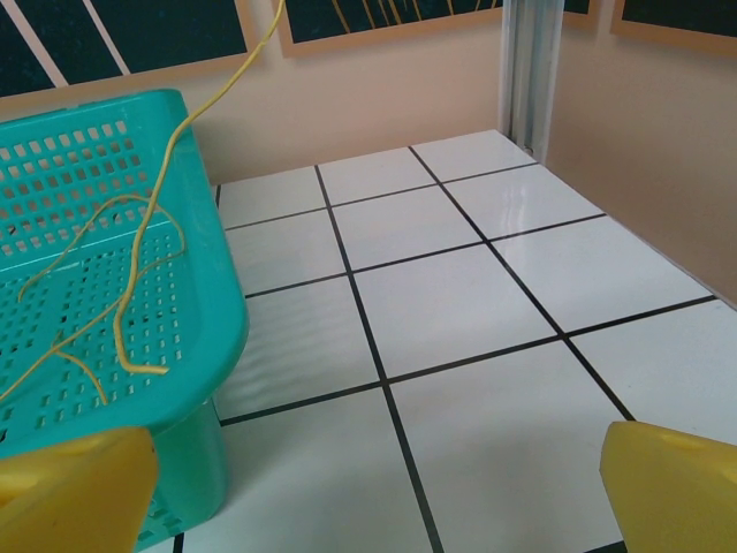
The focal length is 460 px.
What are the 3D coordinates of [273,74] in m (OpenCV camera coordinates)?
(-0.090, -0.196, 0.428)

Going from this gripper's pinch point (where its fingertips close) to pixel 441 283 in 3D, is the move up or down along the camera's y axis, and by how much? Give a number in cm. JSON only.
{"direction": "up", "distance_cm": 3.3}

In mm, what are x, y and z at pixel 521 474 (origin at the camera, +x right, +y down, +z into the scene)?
(64, 80, 188)

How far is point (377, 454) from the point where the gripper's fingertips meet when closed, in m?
0.118

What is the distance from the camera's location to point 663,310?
0.250 metres

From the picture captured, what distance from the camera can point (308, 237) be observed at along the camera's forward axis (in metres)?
0.357

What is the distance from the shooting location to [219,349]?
11.7 cm

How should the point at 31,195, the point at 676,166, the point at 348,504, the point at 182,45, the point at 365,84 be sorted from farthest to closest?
the point at 365,84
the point at 182,45
the point at 31,195
the point at 676,166
the point at 348,504

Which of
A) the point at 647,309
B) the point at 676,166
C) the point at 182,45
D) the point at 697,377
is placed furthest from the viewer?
the point at 182,45

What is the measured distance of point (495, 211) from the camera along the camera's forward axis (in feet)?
1.163

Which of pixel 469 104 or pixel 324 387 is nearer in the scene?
pixel 324 387

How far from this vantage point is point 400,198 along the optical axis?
15.30 inches

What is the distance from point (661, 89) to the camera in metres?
0.329

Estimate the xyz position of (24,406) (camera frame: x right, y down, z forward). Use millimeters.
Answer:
(-189, 69, 248)

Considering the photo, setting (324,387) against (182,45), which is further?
(182,45)

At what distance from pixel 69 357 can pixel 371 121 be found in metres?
0.344

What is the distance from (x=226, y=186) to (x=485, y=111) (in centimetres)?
28.7

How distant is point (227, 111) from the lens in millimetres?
437

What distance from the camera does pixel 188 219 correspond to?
0.179 meters

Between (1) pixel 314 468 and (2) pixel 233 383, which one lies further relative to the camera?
(2) pixel 233 383

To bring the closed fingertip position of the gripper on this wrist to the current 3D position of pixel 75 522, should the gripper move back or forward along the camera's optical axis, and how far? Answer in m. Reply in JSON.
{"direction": "back", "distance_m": 0.023}

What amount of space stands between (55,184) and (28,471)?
1.214 ft

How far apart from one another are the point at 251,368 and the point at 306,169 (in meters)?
0.263

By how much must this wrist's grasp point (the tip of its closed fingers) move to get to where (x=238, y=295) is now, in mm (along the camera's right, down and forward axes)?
(-40, -30, 41)

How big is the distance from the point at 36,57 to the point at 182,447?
40.4cm

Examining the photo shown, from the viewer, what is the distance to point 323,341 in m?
0.264
